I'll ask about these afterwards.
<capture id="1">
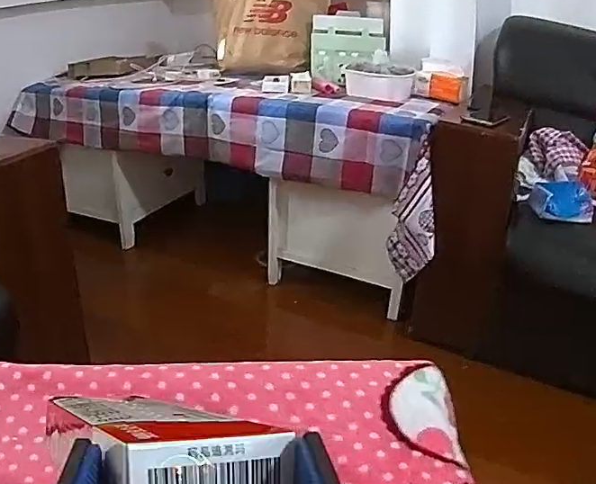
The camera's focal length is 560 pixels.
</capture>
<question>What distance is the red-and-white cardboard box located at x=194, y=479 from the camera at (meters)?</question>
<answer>~0.10 metres</answer>
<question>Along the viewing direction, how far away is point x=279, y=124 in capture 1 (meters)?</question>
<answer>~1.34 metres</answer>
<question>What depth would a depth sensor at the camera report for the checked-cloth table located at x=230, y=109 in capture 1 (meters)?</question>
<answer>~1.38 metres</answer>
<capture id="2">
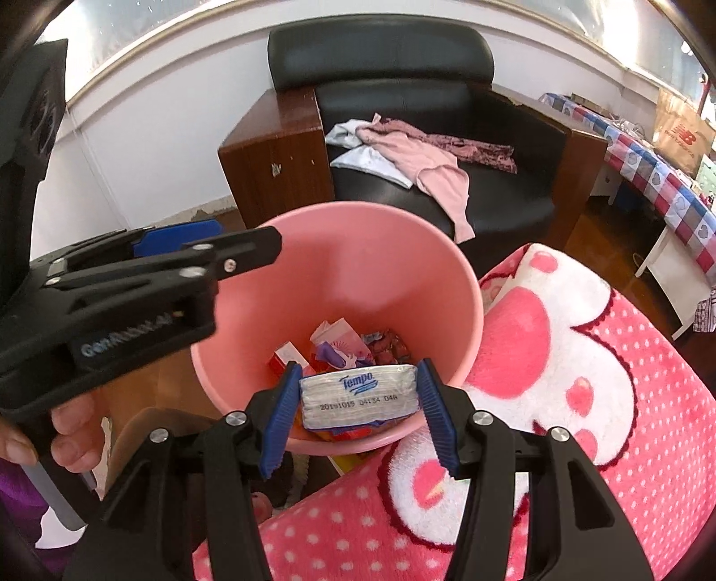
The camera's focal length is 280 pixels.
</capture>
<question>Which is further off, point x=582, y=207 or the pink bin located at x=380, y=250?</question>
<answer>Point x=582, y=207</answer>
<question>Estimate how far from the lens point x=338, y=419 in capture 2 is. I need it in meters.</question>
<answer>~0.11 metres</answer>
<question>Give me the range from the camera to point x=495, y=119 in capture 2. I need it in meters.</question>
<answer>~0.66 metres</answer>
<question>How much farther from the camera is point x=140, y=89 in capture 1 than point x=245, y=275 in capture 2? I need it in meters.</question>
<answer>1.24 metres</answer>
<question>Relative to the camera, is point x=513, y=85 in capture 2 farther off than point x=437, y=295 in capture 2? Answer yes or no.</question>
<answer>Yes</answer>
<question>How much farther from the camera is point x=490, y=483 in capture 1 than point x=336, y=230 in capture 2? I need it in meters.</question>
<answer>0.66 metres</answer>
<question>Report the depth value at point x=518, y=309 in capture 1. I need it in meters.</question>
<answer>~1.18 metres</answer>
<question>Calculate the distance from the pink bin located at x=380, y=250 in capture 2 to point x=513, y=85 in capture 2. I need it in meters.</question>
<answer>~1.42 metres</answer>
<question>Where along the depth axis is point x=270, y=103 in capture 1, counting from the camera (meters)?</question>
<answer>~1.34 metres</answer>
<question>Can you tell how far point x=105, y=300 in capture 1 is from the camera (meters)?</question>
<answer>~1.49 metres</answer>
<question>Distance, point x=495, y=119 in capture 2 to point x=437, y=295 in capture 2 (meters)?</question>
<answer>~0.78 metres</answer>
